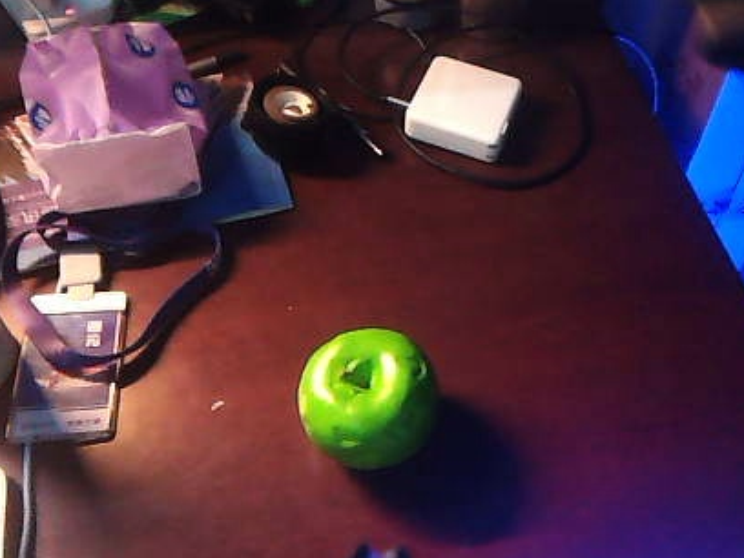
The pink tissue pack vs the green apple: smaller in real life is the green apple.
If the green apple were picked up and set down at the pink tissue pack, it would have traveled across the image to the left.
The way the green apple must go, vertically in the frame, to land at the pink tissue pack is up.
